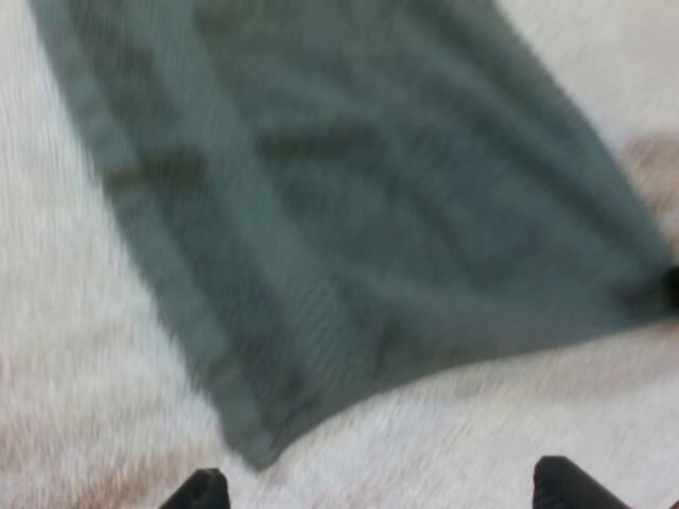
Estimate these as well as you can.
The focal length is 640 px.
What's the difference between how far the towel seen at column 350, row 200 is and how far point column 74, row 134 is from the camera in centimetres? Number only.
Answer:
5.3
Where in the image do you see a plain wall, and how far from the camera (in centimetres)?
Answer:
no plain wall in this image
